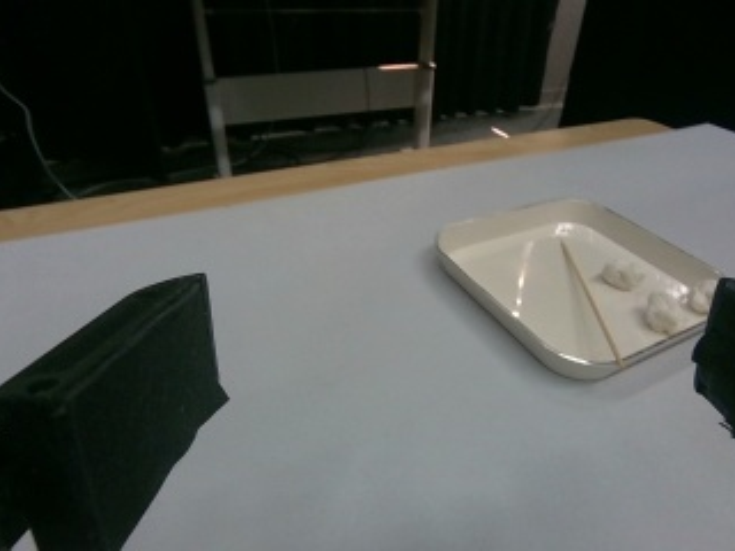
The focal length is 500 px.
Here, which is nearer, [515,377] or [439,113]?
[515,377]

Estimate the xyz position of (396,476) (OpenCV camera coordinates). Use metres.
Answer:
(0.012, 0.084, 0.209)

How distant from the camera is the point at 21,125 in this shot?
1585 millimetres

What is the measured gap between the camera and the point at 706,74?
2.817 feet

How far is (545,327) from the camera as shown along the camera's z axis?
28.2 centimetres

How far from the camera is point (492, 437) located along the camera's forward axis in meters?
0.223

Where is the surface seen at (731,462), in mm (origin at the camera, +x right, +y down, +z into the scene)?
(163, 84, 209)

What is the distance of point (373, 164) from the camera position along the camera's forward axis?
20.95 inches

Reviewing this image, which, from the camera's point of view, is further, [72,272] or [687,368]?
[72,272]

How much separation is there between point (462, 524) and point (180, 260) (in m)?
0.245

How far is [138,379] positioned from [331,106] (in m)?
1.874

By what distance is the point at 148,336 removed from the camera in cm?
7.3

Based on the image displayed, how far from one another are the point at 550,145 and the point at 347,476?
491 mm

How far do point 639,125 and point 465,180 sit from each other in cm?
35.5

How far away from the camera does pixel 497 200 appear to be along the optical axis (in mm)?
420

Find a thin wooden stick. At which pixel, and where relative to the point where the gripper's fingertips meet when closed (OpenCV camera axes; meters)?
(591, 301), offset (0.120, 0.014, 0.189)

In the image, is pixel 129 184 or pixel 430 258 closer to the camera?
pixel 430 258

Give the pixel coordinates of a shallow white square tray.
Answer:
(497, 276)

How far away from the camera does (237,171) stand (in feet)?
6.357
